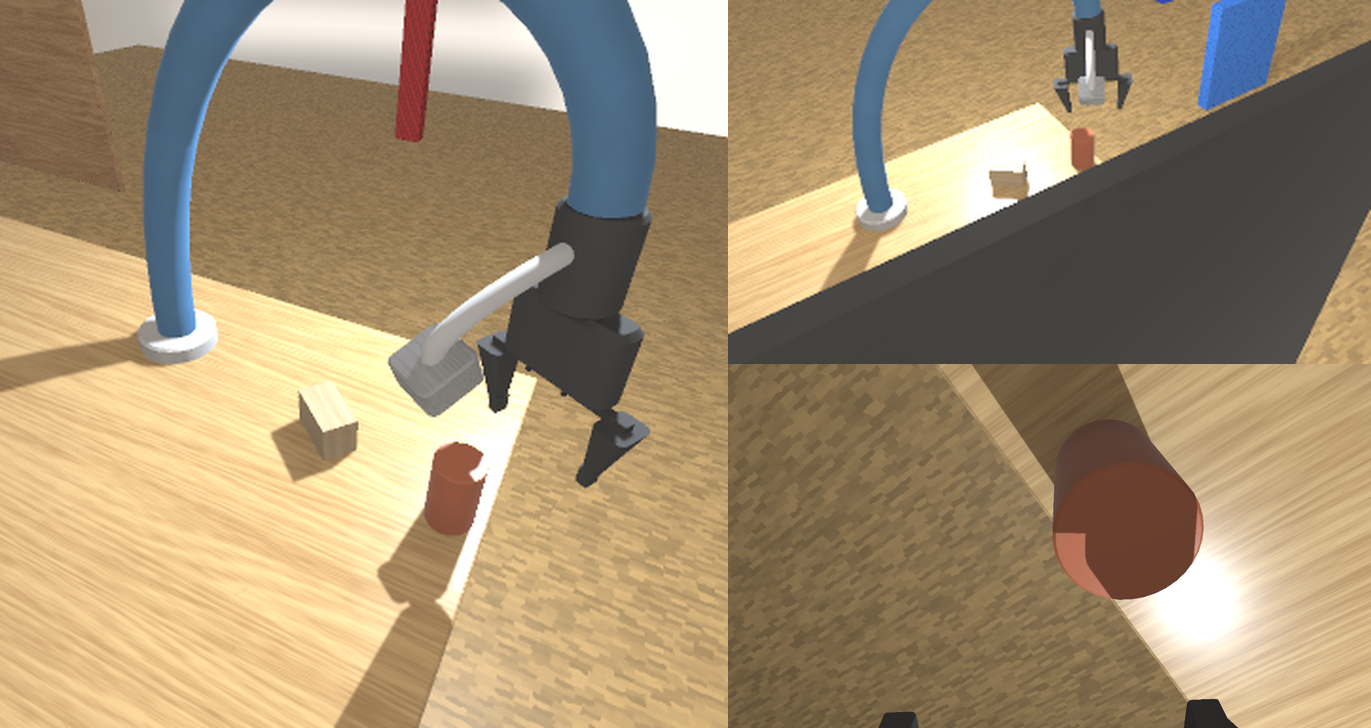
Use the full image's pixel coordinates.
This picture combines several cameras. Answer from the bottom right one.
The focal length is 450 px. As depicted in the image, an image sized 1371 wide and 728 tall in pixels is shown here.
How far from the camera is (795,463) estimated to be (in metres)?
0.93

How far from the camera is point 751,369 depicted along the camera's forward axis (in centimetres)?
85.2

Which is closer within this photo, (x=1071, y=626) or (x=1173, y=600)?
(x=1173, y=600)

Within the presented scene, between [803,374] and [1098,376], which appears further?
[803,374]

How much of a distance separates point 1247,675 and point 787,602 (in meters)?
1.12

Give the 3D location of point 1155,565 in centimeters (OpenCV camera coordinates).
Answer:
(3.2, 0.6, 13.7)

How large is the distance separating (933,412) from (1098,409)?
2.510 ft

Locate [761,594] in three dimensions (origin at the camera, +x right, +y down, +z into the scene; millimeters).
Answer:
(-689, 117, 1071)

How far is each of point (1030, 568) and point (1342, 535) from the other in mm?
839

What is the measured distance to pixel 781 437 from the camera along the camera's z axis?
907 mm

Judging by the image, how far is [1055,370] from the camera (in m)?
0.18

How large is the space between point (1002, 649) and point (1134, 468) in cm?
104.8

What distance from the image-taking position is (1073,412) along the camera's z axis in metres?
0.19

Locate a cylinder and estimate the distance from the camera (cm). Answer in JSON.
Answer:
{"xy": [1122, 514], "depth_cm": 13.0}

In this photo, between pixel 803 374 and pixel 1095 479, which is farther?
pixel 803 374

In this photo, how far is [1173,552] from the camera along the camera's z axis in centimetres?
13.5

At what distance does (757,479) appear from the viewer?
947 mm

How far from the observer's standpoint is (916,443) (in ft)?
2.98
